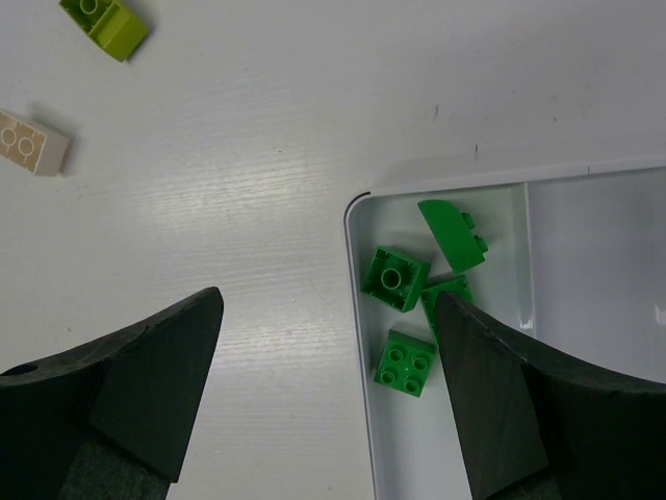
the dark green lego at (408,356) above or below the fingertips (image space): below
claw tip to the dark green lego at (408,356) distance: 13 centimeters
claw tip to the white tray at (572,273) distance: 19 centimeters
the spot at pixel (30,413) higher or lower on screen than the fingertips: lower
